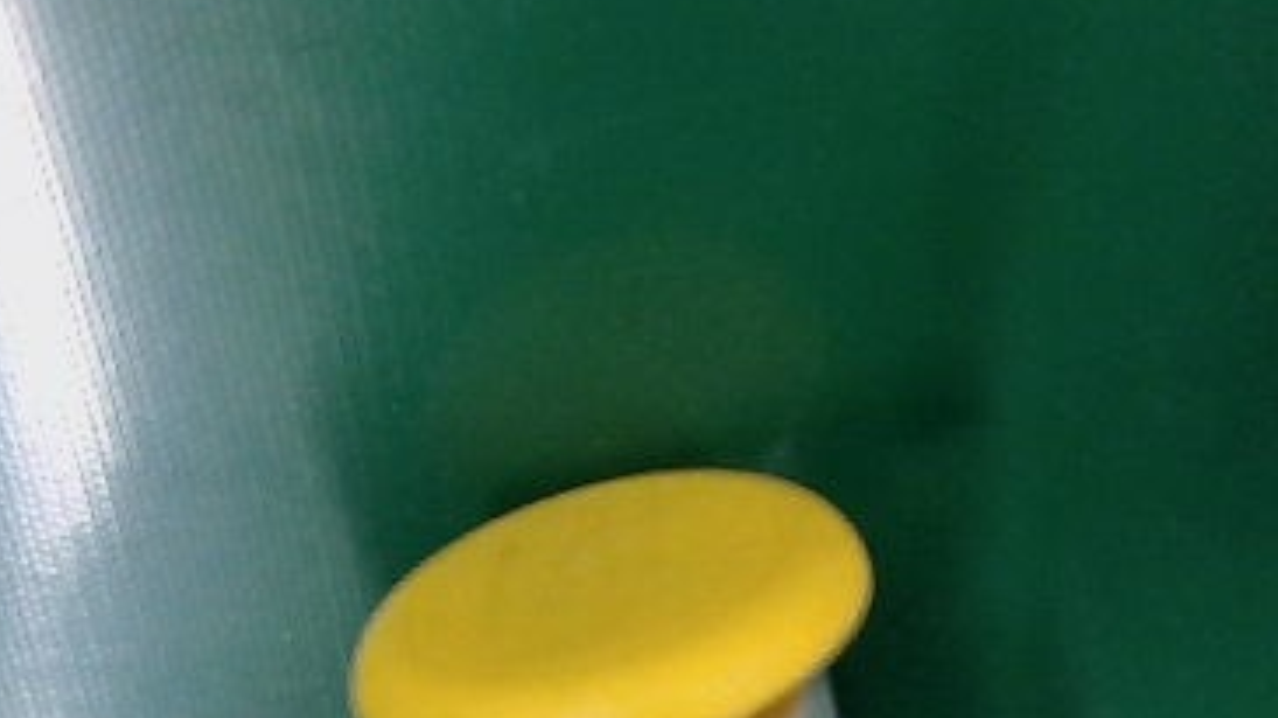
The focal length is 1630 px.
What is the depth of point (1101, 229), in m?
0.123
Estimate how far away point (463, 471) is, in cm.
13.2
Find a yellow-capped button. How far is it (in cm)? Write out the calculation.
Location: (614, 639)
Opposite edges: (358, 655), (864, 612)
Size in the image = sqrt((864 - 358)^2 + (655 - 612)^2) = 508 px
Actual size ≈ 3.7 cm
Depth = focal length * actual size / size in the image = 1630 * 3.7 / 508 = 11.9 cm
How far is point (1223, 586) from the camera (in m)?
0.137
